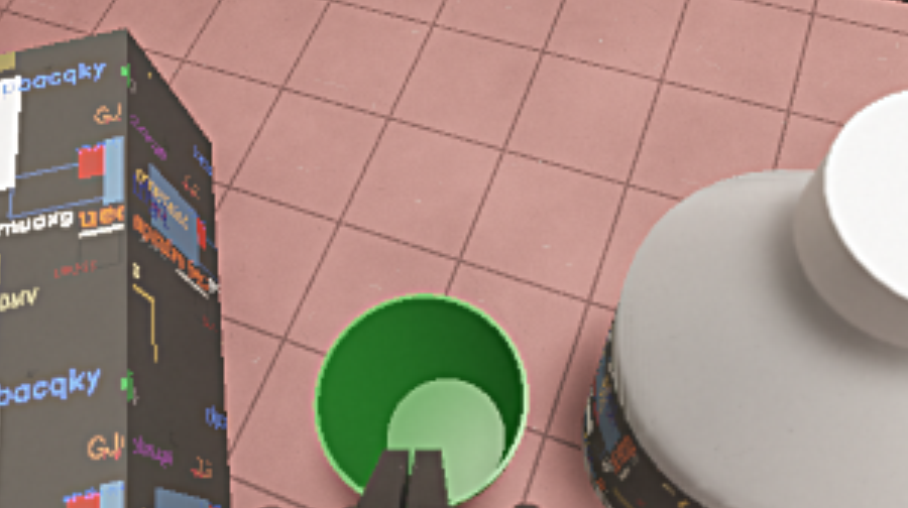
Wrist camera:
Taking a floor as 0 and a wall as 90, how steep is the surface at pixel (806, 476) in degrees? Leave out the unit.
60
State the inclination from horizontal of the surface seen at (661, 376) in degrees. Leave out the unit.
60
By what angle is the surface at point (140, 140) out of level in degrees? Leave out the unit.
89
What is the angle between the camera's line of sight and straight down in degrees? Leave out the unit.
23
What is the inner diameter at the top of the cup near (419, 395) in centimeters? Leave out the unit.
5.4
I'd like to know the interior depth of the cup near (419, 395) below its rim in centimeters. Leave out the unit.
6.5
